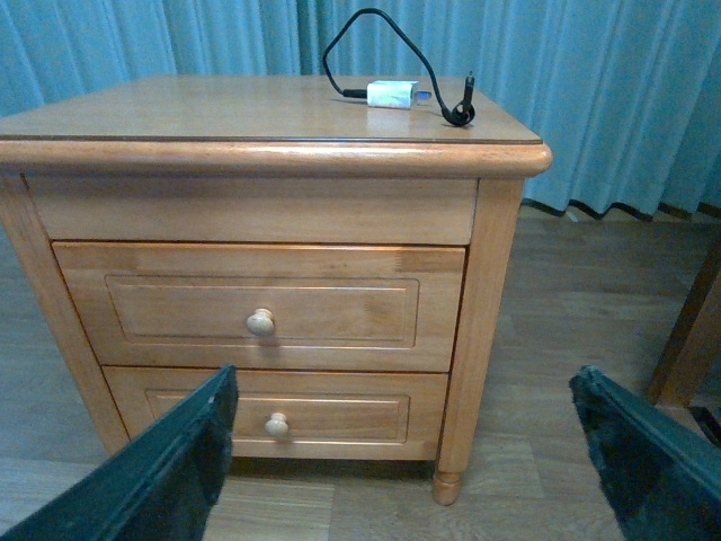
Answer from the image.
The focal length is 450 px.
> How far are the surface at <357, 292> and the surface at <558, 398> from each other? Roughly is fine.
55 centimetres
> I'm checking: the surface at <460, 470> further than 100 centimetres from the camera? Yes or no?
No
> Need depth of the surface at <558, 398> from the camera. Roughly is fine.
79 centimetres
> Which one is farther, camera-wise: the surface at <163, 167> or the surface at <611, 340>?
The surface at <611, 340>
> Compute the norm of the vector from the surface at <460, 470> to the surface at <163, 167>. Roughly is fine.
50 centimetres
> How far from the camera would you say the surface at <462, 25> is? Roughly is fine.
119 centimetres
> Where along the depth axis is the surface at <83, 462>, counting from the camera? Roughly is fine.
68 centimetres
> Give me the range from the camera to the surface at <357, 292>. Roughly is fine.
43 centimetres
